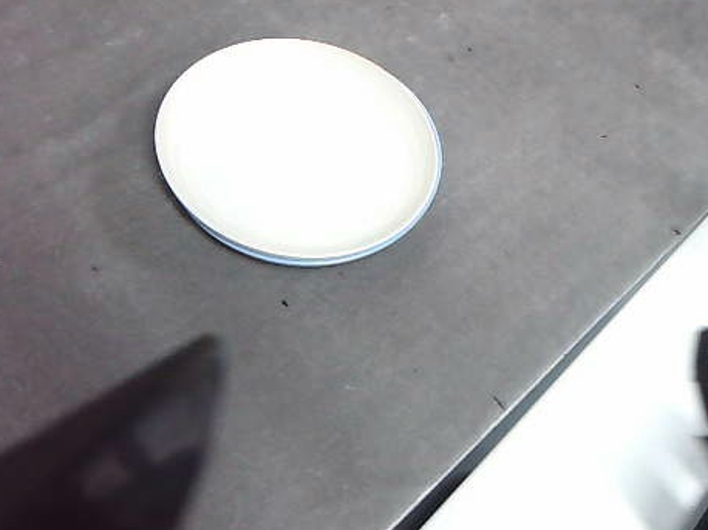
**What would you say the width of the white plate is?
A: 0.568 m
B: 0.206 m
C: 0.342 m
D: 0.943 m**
B

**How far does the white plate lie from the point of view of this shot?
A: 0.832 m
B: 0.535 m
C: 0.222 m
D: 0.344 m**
B

